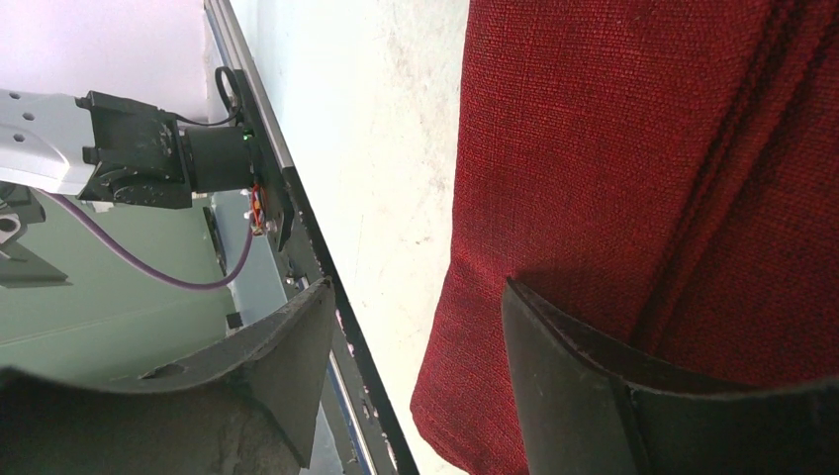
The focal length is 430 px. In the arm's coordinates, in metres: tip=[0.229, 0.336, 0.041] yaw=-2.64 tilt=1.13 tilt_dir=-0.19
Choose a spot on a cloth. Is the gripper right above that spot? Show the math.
Cloth: pixel (648, 177)
Going straight down, the gripper lands at: (463, 275)
Offset right in the image ~ 0.064 m
Offset up in the image ~ 0.045 m
Image right, in the arm's axes = (cos(yaw), sin(yaw)) = (cos(-2.64), sin(-2.64)) = (-0.877, -0.481)
Image up, in the arm's axes = (-sin(yaw), cos(yaw)) = (0.481, -0.877)
Move = offset right * image right + offset up * image up = 0.064 * (-0.877, -0.481) + 0.045 * (0.481, -0.877) = (-0.034, -0.070) m
Goal = tip + move = (0.229, 0.336) + (-0.034, -0.070) = (0.195, 0.266) m
Length of the move = sqrt((-0.034)**2 + (-0.070)**2) = 0.078 m
Lined up (within 0.02 m)? 0.078 >= 0.02, so no
